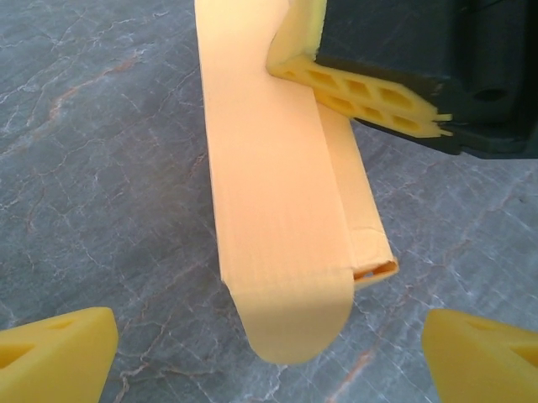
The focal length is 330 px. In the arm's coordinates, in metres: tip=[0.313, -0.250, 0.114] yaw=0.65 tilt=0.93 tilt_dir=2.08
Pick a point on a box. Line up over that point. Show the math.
Box: at (277, 193)
Going straight down, the gripper lands at: (265, 327)
Gap right in the image ≈ 0.002 m
Gap up in the image ≈ 0.039 m
Image right, in the arm's axes = (cos(yaw), sin(yaw)) = (cos(0.65), sin(0.65)) = (0.796, 0.605)
Image up, in the arm's axes = (-sin(yaw), cos(yaw)) = (-0.605, 0.796)
Move = gap right * image right + gap up * image up = 0.002 * (0.796, 0.605) + 0.039 * (-0.605, 0.796) = (-0.022, 0.032) m
Goal = tip + move = (0.313, -0.250) + (-0.022, 0.032) = (0.291, -0.218) m
Distance to move = sqrt((-0.022)^2 + 0.032^2) = 0.039 m
Lined up before moving (within 0.02 m)? 0.039 >= 0.02, so no
